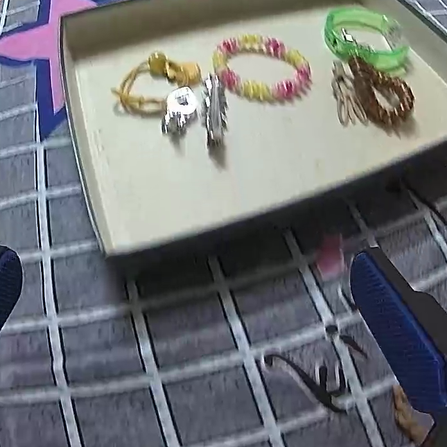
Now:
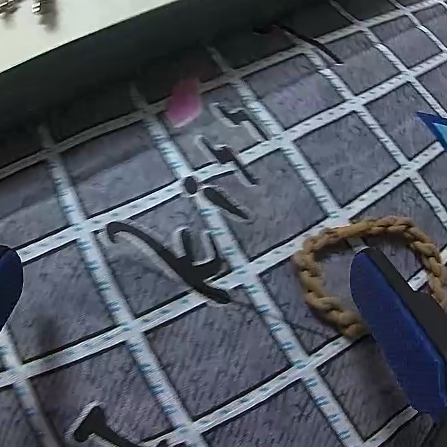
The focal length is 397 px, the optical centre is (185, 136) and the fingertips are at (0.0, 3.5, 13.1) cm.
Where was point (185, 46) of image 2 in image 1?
[332, 203]
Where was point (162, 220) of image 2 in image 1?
[308, 355]
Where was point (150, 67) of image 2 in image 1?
[303, 218]
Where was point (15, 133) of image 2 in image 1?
[188, 262]
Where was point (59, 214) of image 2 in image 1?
[229, 340]
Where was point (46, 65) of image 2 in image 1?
[231, 228]
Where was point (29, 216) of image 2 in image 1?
[202, 338]
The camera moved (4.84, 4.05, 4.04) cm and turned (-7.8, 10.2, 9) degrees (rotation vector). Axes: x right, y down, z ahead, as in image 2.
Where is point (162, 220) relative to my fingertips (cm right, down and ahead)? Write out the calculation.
Match in image 1: (308, 355)
Lens distortion: too large to triangulate
Estimated depth: about 13.9 cm
Right of the camera = (x - centre x) * depth / focal length = (162 - 185) * 13.9 / 397 = -0.8 cm
Down from the camera = (y - centre y) * depth / focal length = (220 - 136) * 13.9 / 397 = 2.9 cm
From the fingertips = (right, down, depth) - fingertips = (-0.8, 2.9, 13.9) - (0.0, 3.5, 13.1) = (-0.8, -0.6, 0.8) cm
Between the fingers? maybe
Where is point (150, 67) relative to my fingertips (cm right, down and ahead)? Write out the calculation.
Match in image 1: (303, 218)
Lens distortion: too large to triangulate
Estimated depth: about 17.7 cm
Right of the camera = (x - centre x) * depth / focal length = (150 - 185) * 17.7 / 397 = -1.6 cm
Down from the camera = (y - centre y) * depth / focal length = (67 - 136) * 17.7 / 397 = -3.1 cm
From the fingertips = (right, down, depth) - fingertips = (-1.6, -3.1, 17.7) - (0.0, 3.5, 13.1) = (-1.6, -6.6, 4.6) cm
Between the fingers? no
